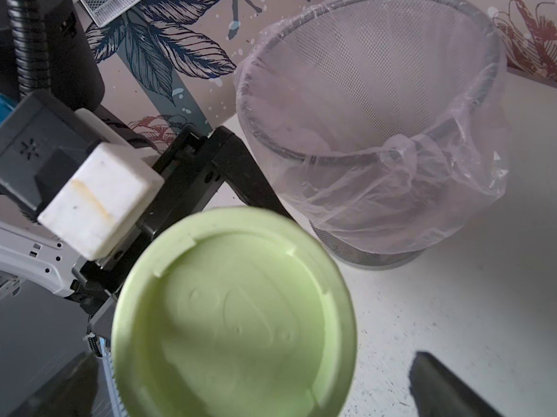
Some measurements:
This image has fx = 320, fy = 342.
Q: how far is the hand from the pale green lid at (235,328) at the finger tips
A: I estimate 1.4 centimetres.
